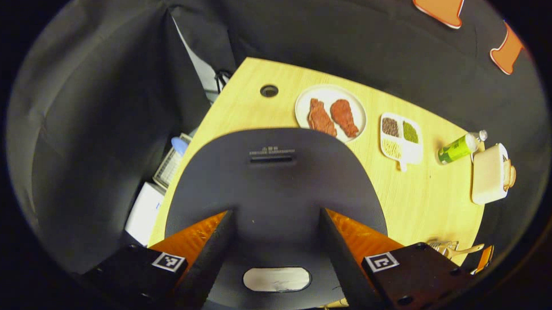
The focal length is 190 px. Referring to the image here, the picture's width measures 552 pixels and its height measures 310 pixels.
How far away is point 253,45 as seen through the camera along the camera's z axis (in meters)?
0.608

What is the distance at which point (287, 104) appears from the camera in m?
0.512

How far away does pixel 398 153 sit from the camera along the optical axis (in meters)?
0.430

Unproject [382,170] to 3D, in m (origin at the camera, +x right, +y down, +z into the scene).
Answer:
(0.287, 0.054, 0.432)

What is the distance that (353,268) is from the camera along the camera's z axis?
0.072m

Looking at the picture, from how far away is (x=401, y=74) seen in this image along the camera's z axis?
0.443m

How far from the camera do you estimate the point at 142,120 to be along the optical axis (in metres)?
0.652

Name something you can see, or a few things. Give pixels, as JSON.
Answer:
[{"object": "grey button", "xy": [277, 279]}]

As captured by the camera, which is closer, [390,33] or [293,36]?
[390,33]

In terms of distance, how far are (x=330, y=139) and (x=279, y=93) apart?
34.9cm

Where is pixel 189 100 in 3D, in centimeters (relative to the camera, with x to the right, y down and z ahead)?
(-53.8, -37.4, 98.0)

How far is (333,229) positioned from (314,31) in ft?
1.911

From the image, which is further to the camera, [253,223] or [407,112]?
[407,112]

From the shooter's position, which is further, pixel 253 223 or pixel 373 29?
pixel 373 29

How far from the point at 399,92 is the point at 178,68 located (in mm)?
1015

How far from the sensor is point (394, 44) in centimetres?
33.8

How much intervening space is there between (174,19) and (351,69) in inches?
31.75

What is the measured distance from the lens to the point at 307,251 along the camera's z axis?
148 millimetres
